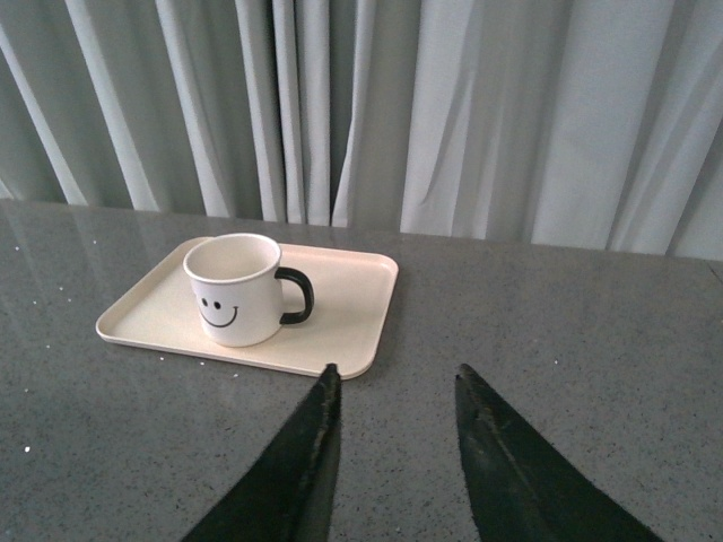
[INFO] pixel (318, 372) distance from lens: 0.416 m
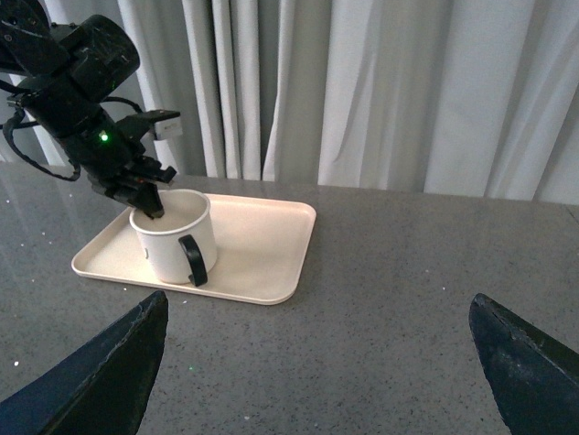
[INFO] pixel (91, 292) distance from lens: 0.448 m
